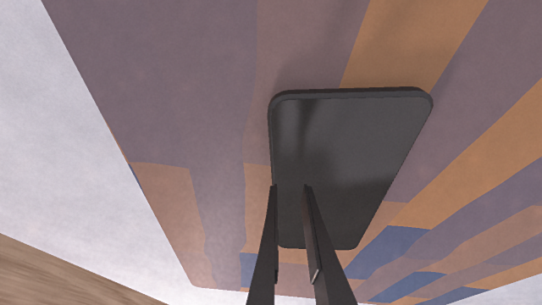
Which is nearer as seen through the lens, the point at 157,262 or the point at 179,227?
the point at 179,227

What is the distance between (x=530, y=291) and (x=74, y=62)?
51.4 cm

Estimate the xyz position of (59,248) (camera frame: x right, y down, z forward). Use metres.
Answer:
(-0.268, 0.122, 0.240)

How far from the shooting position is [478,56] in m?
0.08

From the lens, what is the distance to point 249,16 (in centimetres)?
7.3

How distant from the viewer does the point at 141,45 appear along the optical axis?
0.269 ft

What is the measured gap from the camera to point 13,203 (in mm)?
175

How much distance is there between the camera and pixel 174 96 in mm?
96

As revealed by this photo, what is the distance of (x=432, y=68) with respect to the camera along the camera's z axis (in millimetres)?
82

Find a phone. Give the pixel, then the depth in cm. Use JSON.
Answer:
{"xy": [340, 154], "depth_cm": 10.5}

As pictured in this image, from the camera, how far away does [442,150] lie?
0.359 feet

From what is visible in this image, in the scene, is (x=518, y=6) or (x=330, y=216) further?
(x=330, y=216)

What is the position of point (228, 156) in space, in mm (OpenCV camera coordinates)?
(-27, 2, 121)

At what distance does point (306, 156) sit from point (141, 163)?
111 millimetres

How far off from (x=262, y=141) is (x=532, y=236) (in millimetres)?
248

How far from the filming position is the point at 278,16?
0.07 m

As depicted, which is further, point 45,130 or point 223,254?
point 223,254

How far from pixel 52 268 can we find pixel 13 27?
1.606 feet
